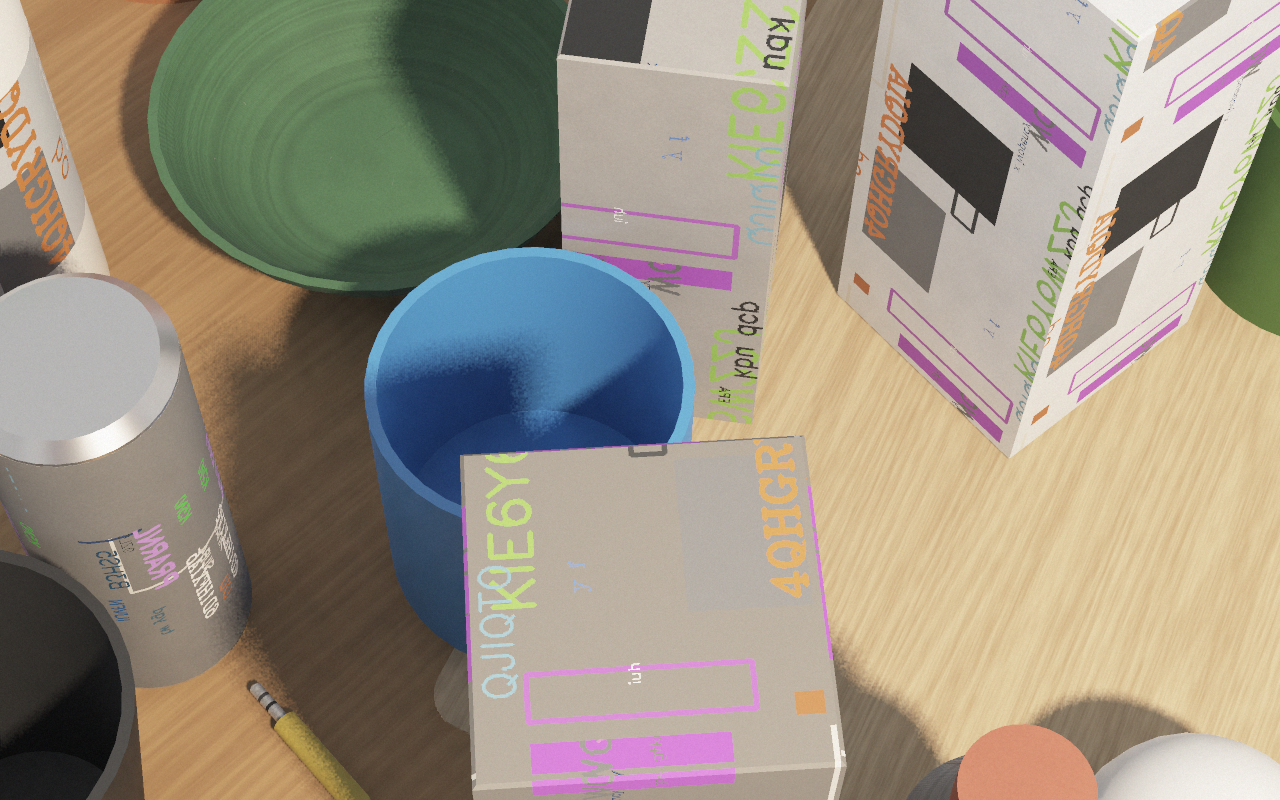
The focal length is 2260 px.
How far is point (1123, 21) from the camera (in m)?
0.51
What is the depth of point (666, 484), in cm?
43.8
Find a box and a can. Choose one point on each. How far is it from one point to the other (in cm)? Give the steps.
Box: at (684, 165), depth ≈ 56.8 cm
Can: at (119, 470), depth ≈ 52.5 cm
Gap across the image ≈ 15.2 cm
Depth gap = 56.8 − 52.5 = 4.3 cm
Distance = √(gap across the image² + depth gap²) = √(15.2² + 4.3²) = 15.8 cm
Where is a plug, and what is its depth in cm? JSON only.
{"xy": [310, 749], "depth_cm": 61.1}
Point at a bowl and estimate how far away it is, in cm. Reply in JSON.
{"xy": [361, 134], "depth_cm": 72.3}
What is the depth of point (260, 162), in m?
0.71
